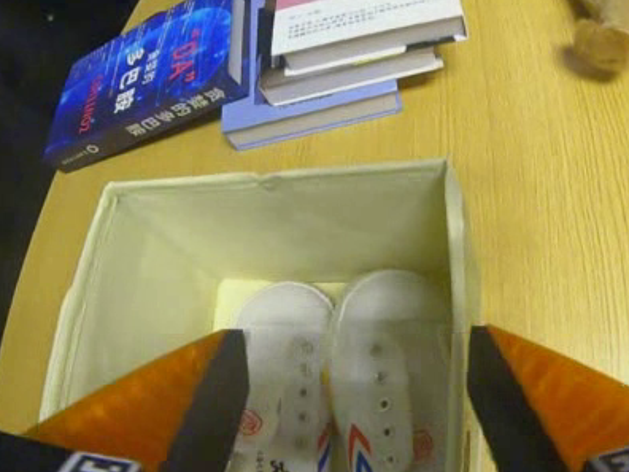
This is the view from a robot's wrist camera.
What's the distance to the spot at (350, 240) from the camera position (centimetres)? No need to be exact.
30

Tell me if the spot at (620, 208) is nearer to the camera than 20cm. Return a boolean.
False

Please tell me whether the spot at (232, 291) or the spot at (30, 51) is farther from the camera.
spot at (30, 51)

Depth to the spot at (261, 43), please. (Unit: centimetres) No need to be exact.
48

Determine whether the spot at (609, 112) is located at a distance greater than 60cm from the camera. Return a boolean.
False

